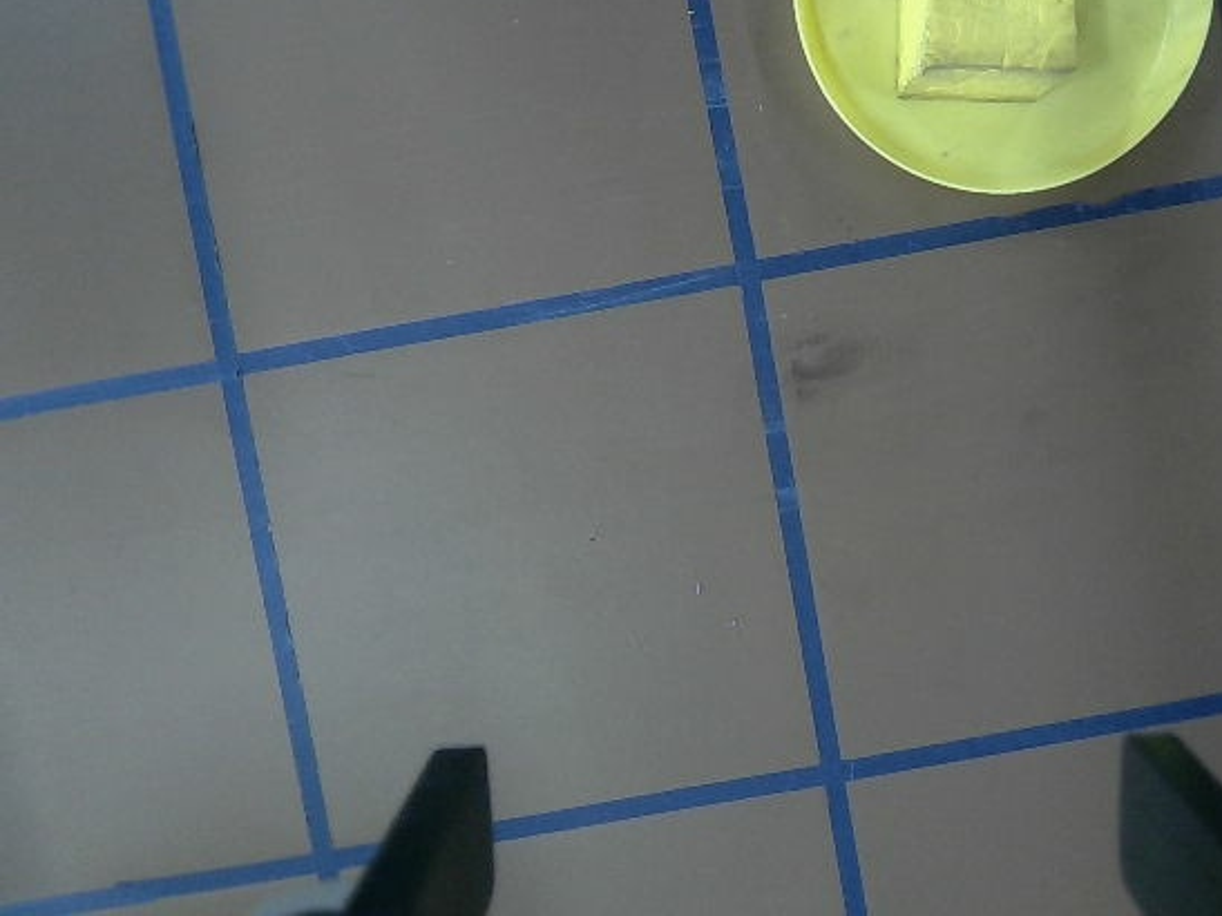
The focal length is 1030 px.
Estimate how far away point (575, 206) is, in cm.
47.6
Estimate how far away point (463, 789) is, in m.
0.132
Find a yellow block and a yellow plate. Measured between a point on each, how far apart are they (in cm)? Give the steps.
Yellow block: pixel (990, 5), depth ≈ 41.4 cm
Yellow plate: pixel (874, 68), depth ≈ 47.0 cm
Difference in the image plane ≈ 3.9 cm
Depth difference = 47.0 - 41.4 = 5.6 cm
Distance = √(difference in the image plane² + depth difference²) = √(3.9² + 5.6²) = 6.8 cm
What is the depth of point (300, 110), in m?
0.473
